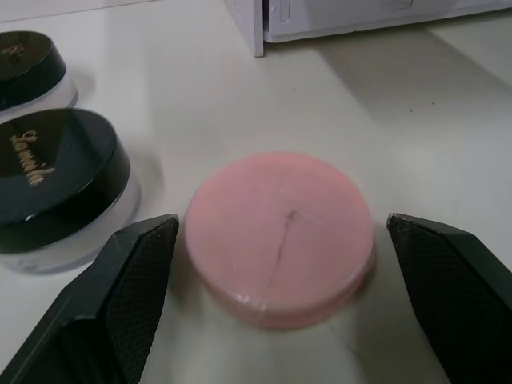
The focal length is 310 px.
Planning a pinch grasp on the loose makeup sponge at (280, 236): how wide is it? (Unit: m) That'd be about 0.054 m.
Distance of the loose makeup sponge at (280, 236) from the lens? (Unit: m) Depth: 0.088 m.
